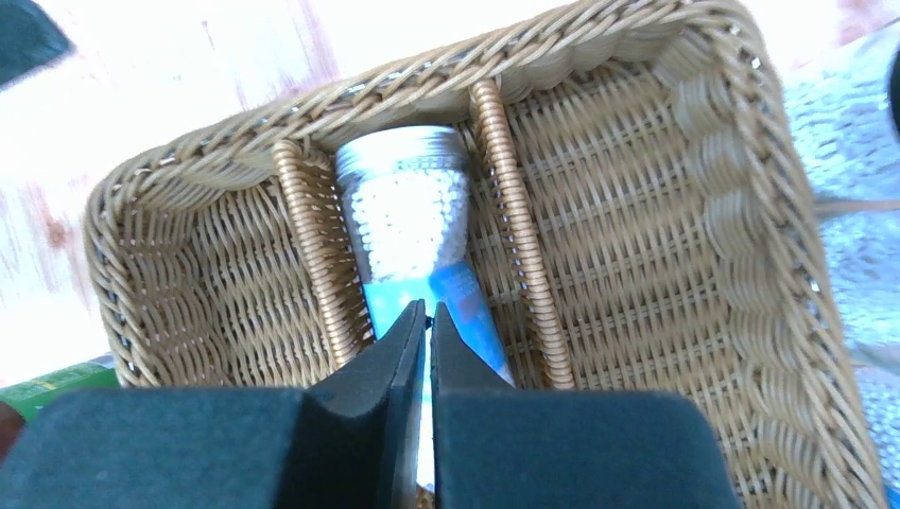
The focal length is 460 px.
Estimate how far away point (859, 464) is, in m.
0.168
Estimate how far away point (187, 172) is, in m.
0.199
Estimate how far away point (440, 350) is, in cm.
9.9
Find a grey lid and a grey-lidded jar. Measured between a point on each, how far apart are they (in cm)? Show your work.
Grey lid: pixel (373, 153), depth ≈ 18.1 cm
Grey-lidded jar: pixel (401, 164), depth ≈ 18.0 cm
Gap in the image plane ≈ 1.2 cm
Depth gap = 18.1 − 18.0 = 0.1 cm
Total distance = √(gap in the image plane² + depth gap²) = √(1.2² + 0.1²) = 1.2 cm
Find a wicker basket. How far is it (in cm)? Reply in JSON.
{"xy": [645, 246], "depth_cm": 22.7}
